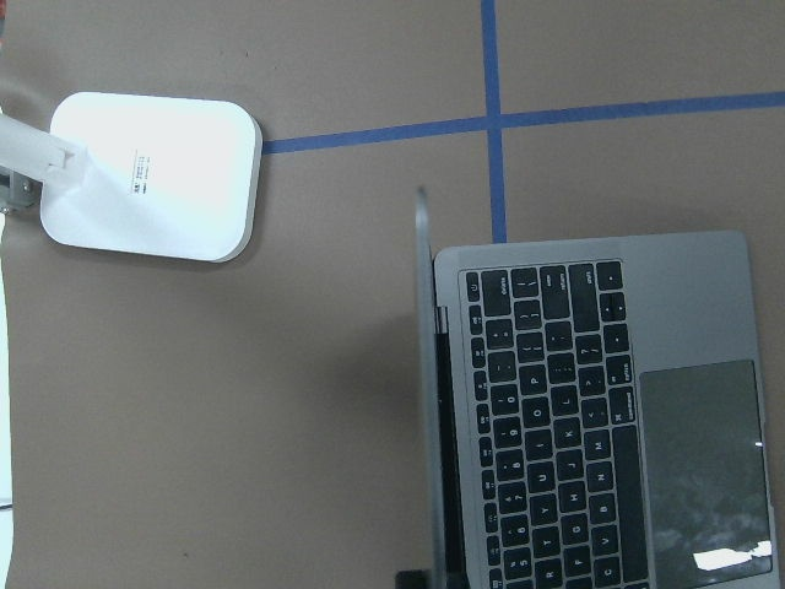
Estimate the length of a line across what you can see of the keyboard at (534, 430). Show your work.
Physical span ~ 10.4 cm
Edge pixels: (477, 435), (636, 423)
Span in the image = sqrt((636 - 477)**2 + (435 - 423)**2) = 159 px
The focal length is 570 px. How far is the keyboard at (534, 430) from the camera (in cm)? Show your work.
Distance = focal length * physical span / span in the image = 570 * 10.4 / 159 = 37.3 cm
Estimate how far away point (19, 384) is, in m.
0.461
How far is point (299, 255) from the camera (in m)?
0.427
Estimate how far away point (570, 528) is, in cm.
37.4
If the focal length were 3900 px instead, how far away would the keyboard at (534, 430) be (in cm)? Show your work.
Distance = focal length * physical span / span in the image = 3900 * 10.4 / 159 = 255.1 cm
